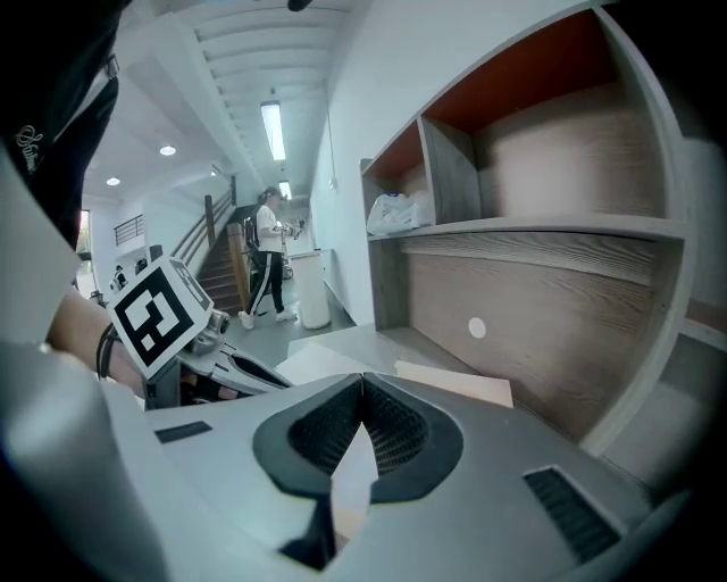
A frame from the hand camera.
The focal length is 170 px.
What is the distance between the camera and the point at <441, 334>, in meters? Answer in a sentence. From where the picture was taken, the point at <441, 334> is about 0.481 m away.
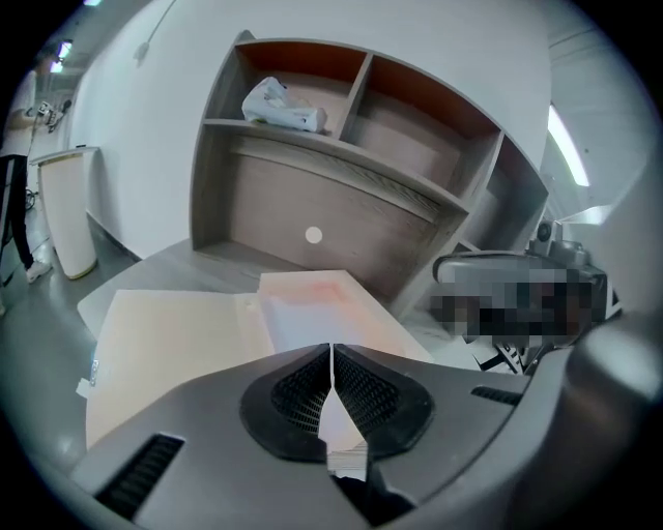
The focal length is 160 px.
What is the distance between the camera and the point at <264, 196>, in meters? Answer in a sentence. From where the picture was taken, the point at <264, 196> is about 0.407 m away.
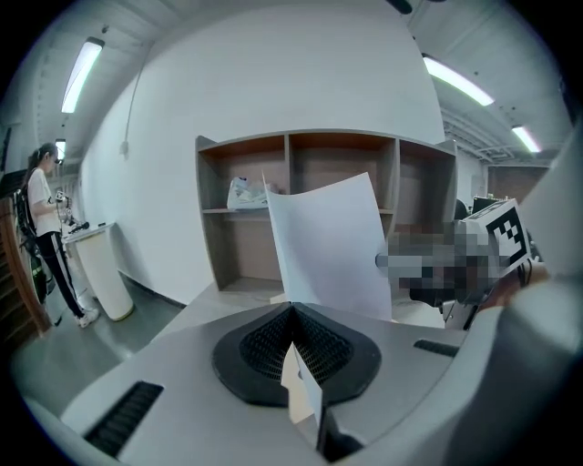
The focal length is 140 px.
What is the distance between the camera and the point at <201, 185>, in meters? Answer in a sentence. From where the picture was taken, the point at <201, 185> is about 0.414 m away.
